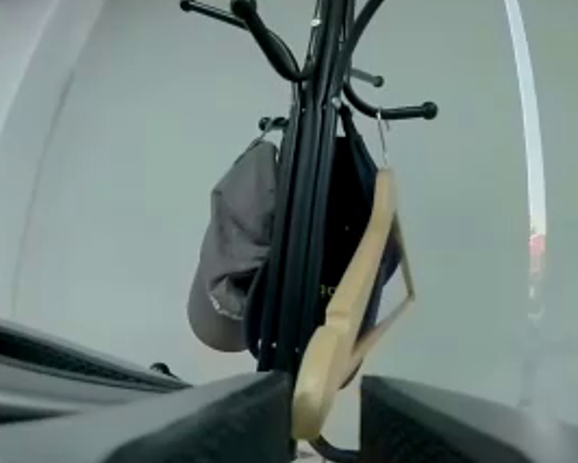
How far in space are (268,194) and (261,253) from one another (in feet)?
0.21

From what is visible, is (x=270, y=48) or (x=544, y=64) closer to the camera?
(x=270, y=48)

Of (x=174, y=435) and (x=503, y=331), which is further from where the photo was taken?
(x=503, y=331)

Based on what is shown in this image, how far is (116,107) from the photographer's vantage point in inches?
43.78

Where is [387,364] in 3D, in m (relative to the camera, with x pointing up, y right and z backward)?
(-0.292, 0.211, -0.673)

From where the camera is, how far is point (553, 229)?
598mm

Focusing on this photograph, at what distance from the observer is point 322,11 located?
0.32m

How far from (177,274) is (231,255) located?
59.9 centimetres

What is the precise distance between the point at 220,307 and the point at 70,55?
1.56m

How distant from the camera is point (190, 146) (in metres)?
0.95

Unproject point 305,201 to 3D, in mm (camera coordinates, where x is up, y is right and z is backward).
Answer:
(28, 15, -304)

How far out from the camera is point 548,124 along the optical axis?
2.073 feet

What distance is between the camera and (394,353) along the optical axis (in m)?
0.67

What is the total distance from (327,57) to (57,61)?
1.50 meters

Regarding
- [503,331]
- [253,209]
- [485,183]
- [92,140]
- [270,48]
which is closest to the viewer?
[270,48]

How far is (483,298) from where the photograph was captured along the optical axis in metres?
0.63

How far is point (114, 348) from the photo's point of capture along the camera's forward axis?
921 mm

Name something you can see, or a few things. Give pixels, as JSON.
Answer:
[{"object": "slim wooden hanger", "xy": [353, 292]}]
